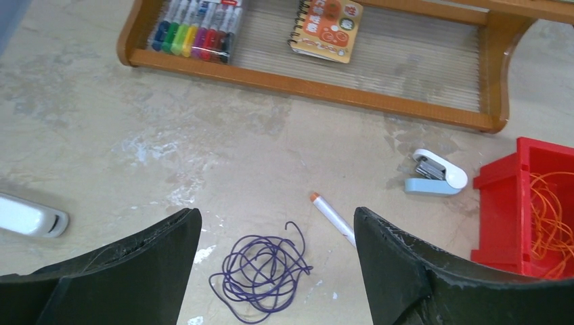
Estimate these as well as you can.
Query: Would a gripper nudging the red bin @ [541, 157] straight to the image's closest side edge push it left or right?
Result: Right.
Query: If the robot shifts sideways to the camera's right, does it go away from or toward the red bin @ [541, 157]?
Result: Toward.
